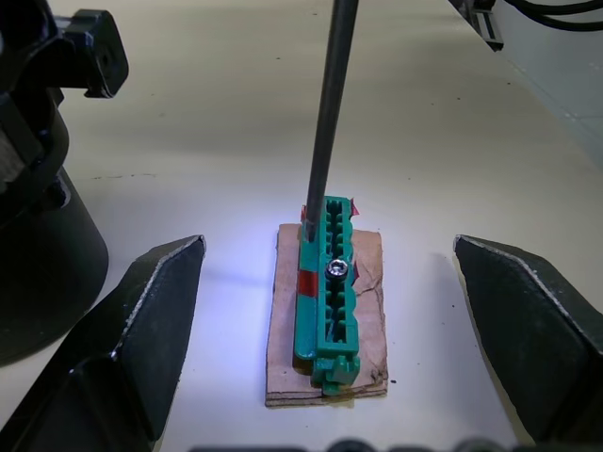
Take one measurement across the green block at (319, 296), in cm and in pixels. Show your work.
Physical size ≈ 1.4 cm
Edge pixels: (297, 297), (355, 295)
Apparent size = √((355 − 297)² + (297 − 295)²) = 58 px
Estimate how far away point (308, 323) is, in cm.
8.7
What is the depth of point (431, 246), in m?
0.111
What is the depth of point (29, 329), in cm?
8.3
